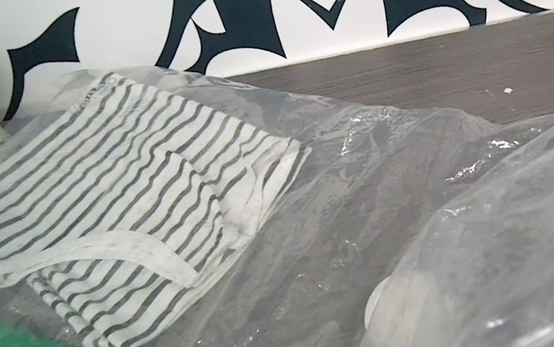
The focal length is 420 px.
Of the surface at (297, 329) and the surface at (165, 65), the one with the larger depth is the surface at (165, 65).
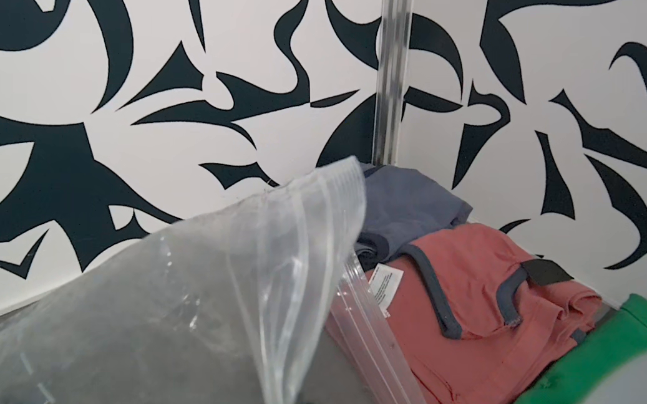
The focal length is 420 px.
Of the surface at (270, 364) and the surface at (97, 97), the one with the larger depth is the surface at (97, 97).
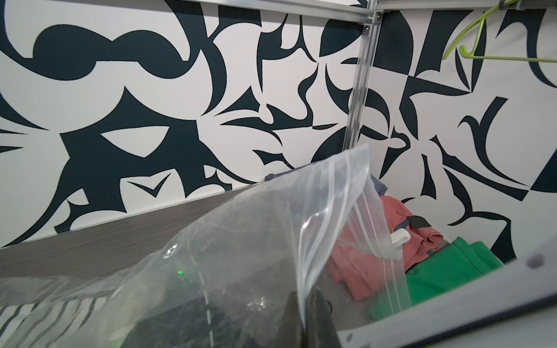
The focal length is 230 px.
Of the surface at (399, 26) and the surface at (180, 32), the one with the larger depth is the surface at (399, 26).
